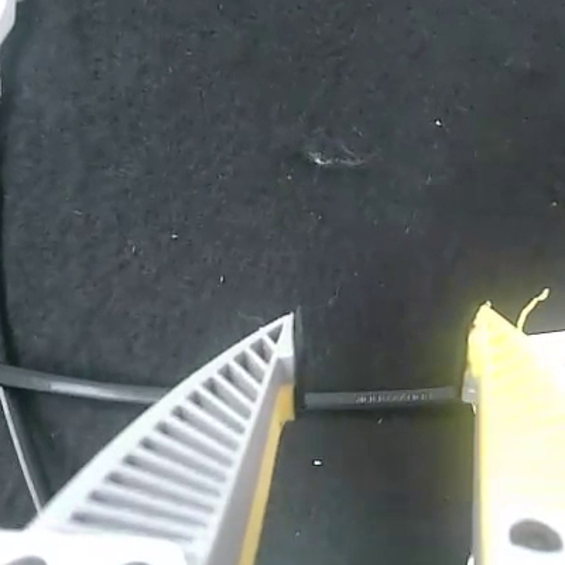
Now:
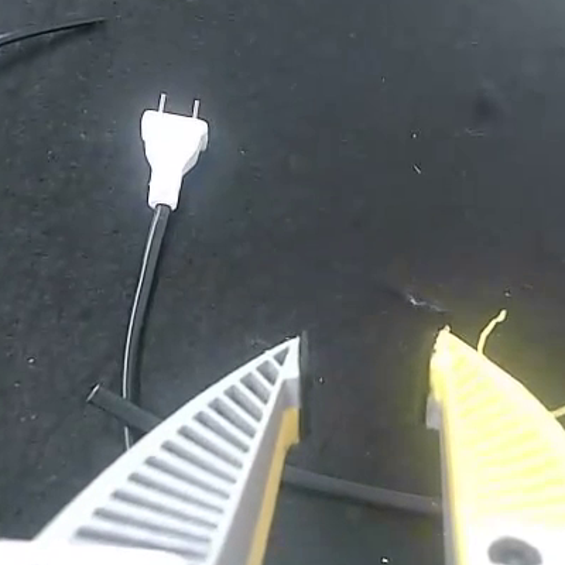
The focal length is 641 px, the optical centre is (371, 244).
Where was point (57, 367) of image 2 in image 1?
out of view
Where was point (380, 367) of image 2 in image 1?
[291, 250]
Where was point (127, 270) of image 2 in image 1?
out of view
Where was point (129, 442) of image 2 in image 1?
[8, 401]
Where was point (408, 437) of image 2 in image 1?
[331, 324]
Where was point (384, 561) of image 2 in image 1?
[317, 463]
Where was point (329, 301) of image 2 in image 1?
[219, 178]
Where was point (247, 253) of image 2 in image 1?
[107, 135]
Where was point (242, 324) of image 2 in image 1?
[116, 229]
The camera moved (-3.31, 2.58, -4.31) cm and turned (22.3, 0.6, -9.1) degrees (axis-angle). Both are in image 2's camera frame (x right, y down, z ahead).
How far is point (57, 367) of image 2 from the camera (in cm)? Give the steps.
In image 1: out of view, so can't triangulate
Estimated depth ≈ 18.6 cm
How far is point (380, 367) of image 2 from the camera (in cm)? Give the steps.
In image 1: (291, 250)
Lens distortion: small
Without the rotation = (291, 250) rotated by (-22.3, -0.6, 9.1) degrees = (256, 498)
Disparity in y = 498 - 367 = 131 px
Pixels from centre = 498 - 244 = 254 px
Depth = (focal length × move down - pixels from centre × move ahead) / disparity = (641 × 2.58 - 254 × (-4.31)) / 131 = (1653.78 - (-1094.74)) / 131 = 2748.52 / 131 = 21.0 cm
